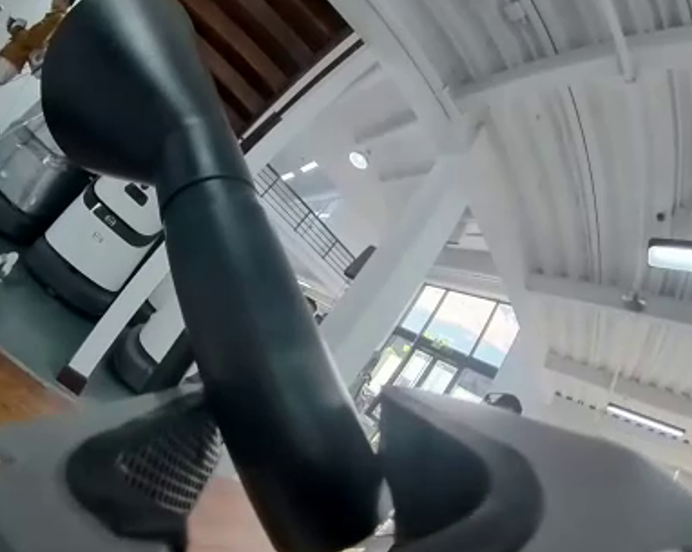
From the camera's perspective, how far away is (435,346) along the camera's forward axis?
7.278 meters

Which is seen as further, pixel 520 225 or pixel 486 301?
pixel 486 301

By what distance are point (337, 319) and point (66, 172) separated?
205.9cm

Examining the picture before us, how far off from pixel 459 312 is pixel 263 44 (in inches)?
297.05

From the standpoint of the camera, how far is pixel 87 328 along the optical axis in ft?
4.019

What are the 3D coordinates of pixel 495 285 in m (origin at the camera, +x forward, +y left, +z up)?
(6.832, -3.865, -0.272)

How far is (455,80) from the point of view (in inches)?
56.46

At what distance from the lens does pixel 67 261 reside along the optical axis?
1.139m

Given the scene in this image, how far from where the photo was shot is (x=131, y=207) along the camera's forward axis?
1.345 metres

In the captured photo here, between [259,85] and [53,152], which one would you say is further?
[259,85]

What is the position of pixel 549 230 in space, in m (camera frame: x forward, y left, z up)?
(2.045, -1.701, 0.340)

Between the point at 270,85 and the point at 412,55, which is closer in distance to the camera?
the point at 412,55

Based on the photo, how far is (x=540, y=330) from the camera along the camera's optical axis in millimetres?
3051

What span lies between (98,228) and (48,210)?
598 millimetres

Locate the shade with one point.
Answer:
[111,64]

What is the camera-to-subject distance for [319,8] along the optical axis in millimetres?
1319

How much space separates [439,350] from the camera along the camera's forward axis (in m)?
7.120

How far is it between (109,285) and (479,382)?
22.482 ft
